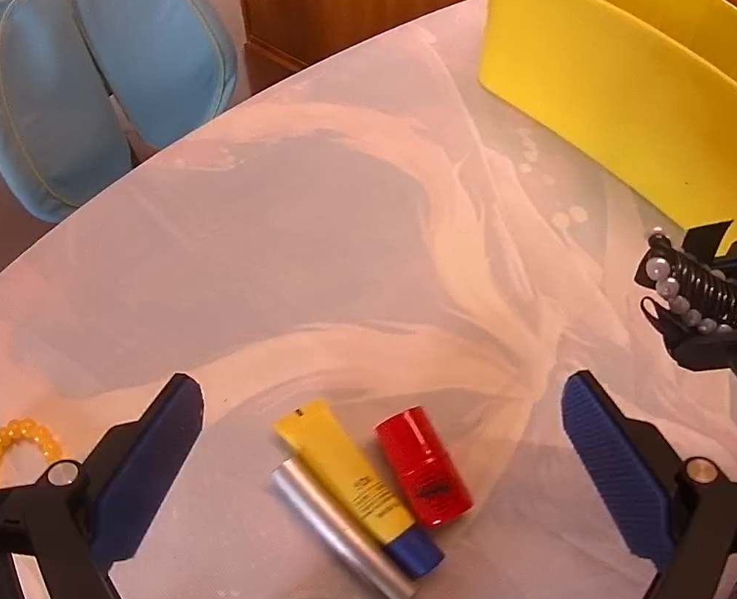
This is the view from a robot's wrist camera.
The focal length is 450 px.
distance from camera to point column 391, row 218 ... 27.9 centimeters.
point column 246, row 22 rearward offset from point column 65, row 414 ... 80.2 centimeters.
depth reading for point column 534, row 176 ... 29.8 centimeters.
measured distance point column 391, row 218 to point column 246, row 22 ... 106.5 centimeters.
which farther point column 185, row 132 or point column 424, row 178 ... Point column 185, row 132.
